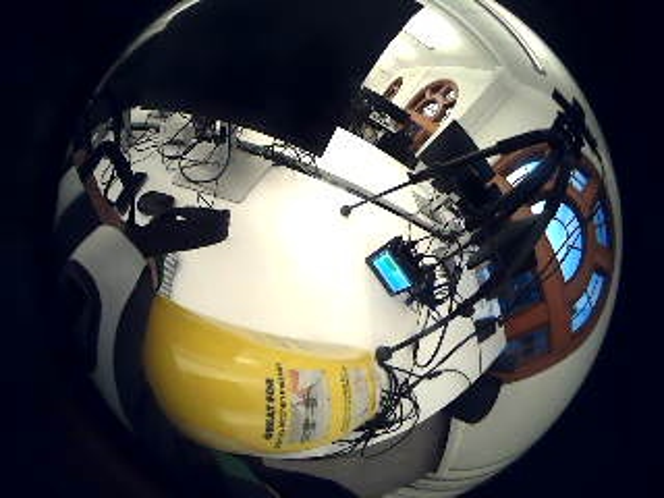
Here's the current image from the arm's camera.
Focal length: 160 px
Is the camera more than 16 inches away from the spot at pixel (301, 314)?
No
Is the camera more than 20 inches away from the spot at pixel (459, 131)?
Yes
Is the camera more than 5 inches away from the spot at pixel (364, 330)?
Yes
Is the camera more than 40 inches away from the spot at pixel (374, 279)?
No
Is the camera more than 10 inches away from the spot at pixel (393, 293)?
Yes
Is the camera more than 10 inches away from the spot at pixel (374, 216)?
Yes
